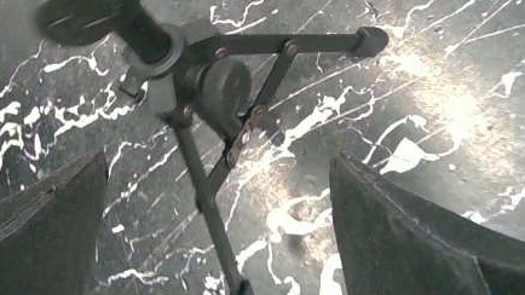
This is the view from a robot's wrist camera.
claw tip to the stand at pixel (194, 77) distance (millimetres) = 38
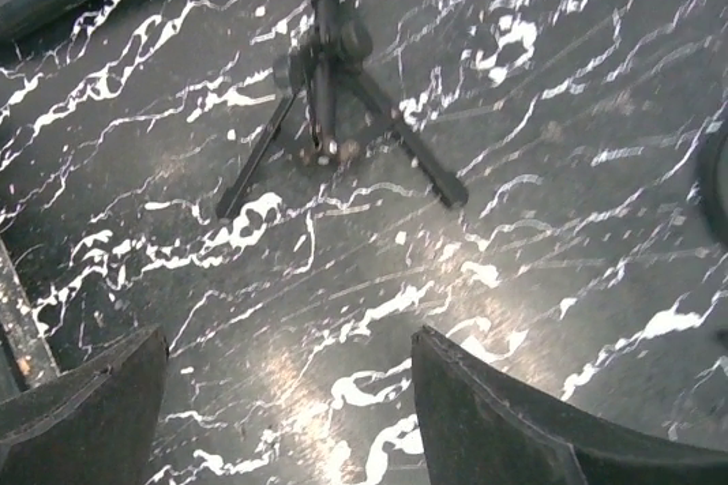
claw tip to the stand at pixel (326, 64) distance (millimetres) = 224
